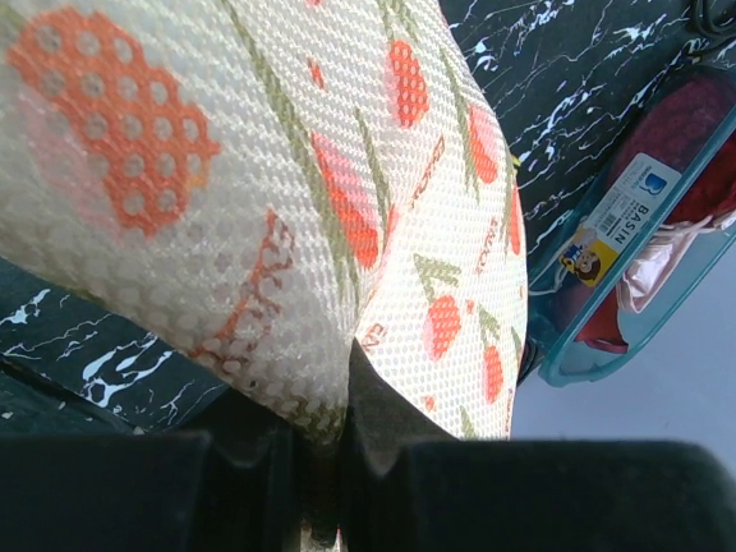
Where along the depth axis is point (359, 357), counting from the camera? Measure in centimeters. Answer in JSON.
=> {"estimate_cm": 11.7}
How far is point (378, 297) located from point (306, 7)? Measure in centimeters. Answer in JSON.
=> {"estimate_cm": 7.4}
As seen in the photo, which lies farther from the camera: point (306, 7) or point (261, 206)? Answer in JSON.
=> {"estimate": "point (306, 7)"}
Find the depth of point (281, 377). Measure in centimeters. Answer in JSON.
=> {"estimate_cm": 8.9}
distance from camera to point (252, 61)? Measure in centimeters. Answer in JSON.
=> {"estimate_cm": 9.9}
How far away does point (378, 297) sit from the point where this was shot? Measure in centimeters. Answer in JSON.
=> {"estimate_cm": 15.1}
